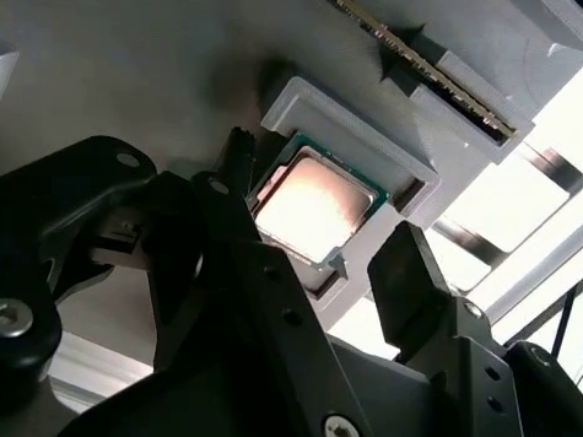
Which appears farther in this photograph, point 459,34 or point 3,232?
point 459,34

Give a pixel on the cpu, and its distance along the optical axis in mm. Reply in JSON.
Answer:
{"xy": [308, 200], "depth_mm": 152}

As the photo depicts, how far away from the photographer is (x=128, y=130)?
0.151 meters

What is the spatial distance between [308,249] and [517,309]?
0.107 metres

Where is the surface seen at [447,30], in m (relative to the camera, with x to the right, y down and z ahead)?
(0.045, -0.054, 0.142)

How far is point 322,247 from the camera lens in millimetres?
161

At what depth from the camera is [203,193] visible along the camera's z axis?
0.112 metres

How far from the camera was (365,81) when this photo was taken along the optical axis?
148mm

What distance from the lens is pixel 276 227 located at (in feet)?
0.510

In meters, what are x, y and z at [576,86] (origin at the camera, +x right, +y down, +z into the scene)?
(0.093, -0.043, 0.159)

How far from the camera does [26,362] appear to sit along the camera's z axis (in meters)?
0.061

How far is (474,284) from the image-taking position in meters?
0.200

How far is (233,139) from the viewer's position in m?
0.145

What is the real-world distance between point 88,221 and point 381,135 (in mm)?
86

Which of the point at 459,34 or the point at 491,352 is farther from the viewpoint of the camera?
the point at 459,34

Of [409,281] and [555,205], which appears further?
[555,205]

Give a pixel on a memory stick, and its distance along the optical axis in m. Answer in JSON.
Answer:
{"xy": [387, 32], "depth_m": 0.120}

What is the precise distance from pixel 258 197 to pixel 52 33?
0.074 metres

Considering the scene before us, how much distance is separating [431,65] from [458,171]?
50mm
